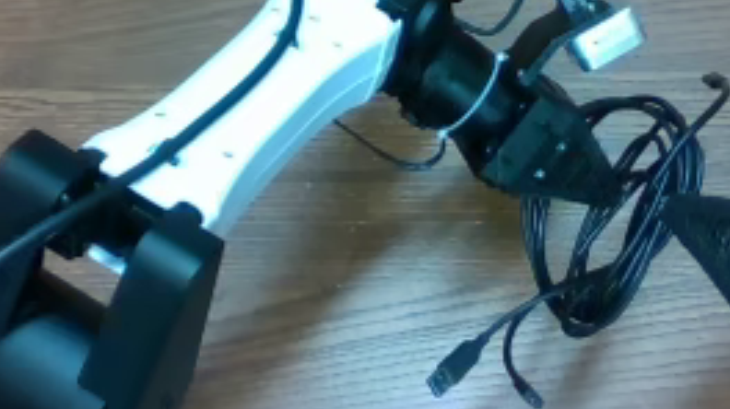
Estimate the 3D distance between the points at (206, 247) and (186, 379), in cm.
8.2
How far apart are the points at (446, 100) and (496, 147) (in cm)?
3.9
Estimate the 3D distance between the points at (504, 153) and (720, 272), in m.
0.131
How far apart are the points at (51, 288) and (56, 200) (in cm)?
6.0
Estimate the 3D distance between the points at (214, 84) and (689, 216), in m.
0.285
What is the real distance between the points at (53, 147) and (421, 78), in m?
0.269
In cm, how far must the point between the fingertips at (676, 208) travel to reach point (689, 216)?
1.2
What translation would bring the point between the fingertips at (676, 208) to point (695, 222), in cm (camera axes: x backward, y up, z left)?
1.0, -0.7, -0.8
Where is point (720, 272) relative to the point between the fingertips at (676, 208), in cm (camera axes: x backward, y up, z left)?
2.8, -3.1, -1.7
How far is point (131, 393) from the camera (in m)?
0.475
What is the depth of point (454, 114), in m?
0.719
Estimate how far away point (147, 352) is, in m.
0.470
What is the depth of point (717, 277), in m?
0.665
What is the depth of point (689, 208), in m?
0.683
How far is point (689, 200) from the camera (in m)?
0.683
